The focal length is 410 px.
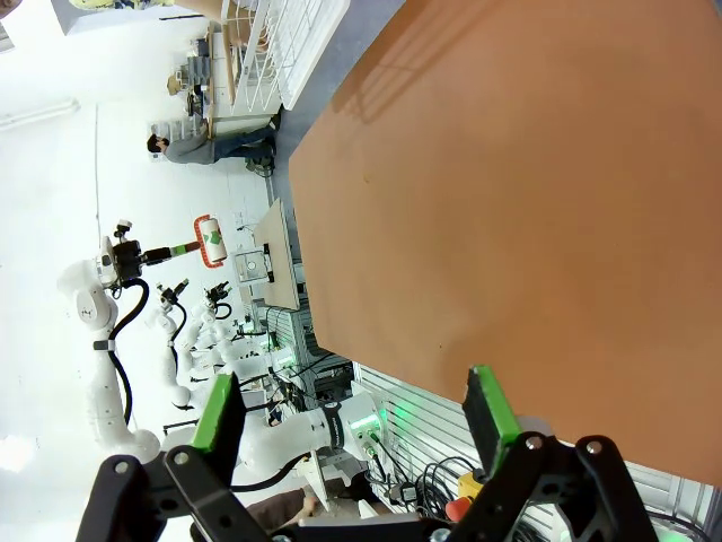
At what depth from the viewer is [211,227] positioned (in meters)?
0.969

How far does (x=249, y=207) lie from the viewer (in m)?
3.731

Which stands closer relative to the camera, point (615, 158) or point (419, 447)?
point (615, 158)

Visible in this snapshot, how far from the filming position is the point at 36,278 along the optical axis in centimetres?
279.8

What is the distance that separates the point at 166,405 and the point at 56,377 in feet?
3.517

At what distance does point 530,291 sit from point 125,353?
361.0 cm

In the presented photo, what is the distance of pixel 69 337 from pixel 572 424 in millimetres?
3783

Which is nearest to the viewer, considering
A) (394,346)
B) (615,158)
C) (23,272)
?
(615,158)

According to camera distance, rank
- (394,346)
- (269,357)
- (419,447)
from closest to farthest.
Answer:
(394,346) → (419,447) → (269,357)

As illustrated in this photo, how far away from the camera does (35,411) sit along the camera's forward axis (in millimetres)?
2702

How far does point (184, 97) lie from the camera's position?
3404mm

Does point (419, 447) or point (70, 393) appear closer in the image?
point (419, 447)

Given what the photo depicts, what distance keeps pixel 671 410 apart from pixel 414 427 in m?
0.709

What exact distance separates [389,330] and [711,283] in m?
0.601

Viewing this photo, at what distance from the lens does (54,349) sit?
2841mm

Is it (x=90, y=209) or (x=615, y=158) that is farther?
(x=90, y=209)

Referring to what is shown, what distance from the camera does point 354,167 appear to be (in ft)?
2.731

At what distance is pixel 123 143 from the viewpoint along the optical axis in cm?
315.9

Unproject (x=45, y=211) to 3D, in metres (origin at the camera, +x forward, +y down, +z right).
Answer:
(2.846, -0.602, -2.831)

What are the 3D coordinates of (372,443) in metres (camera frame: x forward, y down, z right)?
(1.032, 0.438, 0.030)

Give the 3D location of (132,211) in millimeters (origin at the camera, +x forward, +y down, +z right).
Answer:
(3206, -597, -2036)

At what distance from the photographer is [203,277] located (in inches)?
136.62

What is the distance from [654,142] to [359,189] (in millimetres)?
626
